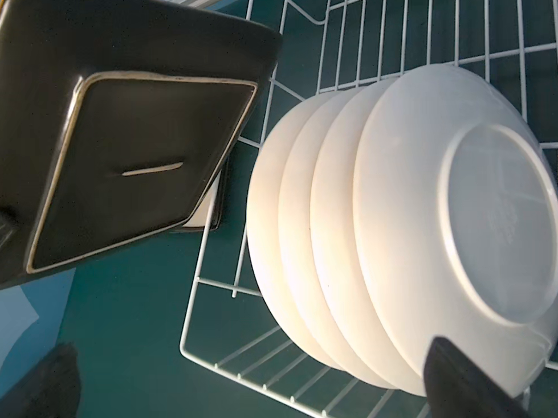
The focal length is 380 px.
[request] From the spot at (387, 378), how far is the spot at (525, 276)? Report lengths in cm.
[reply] 10.0 cm
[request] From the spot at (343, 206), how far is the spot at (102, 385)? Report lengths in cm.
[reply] 57.3 cm
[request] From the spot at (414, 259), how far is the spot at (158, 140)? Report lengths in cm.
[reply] 16.7 cm
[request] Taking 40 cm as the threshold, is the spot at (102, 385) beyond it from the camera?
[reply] yes
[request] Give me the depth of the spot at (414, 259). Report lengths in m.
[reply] 0.219 m
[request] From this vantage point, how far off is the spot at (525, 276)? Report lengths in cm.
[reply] 25.1 cm
